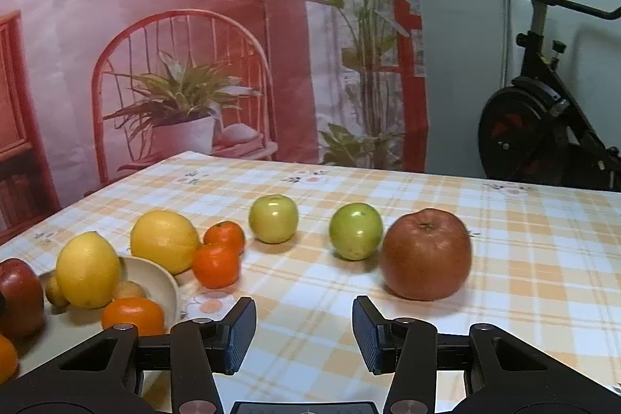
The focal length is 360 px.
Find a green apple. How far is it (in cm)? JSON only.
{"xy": [356, 223], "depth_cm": 27.9}
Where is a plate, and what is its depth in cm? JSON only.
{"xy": [70, 328], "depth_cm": 23.0}
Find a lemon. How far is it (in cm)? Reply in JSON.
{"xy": [164, 236], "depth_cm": 28.0}
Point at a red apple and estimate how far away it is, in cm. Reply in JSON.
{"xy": [11, 275], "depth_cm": 20.1}
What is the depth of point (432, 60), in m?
1.321
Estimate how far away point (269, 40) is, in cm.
75.0
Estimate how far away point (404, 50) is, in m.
0.918
